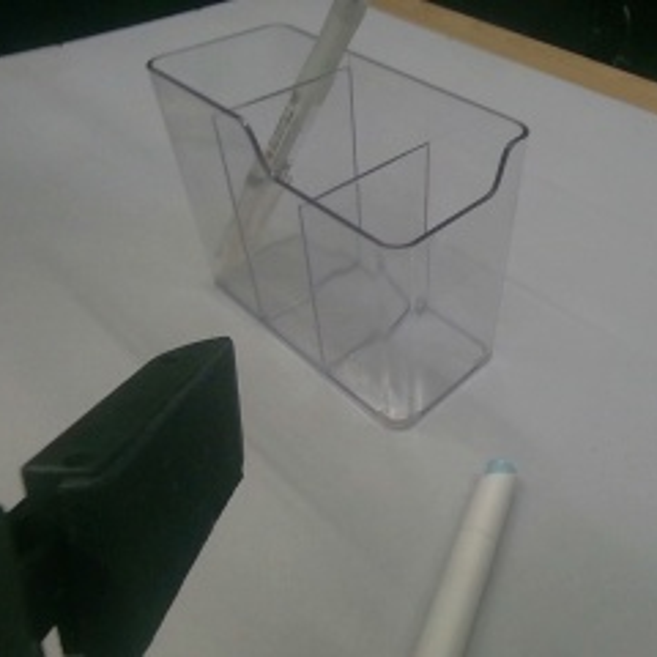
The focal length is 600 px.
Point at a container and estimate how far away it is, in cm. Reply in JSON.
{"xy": [365, 264], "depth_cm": 17.2}
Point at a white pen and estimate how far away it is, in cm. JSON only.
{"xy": [450, 595], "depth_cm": 17.1}
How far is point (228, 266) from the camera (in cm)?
25.2
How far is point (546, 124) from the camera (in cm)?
40.3
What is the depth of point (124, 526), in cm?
6.2
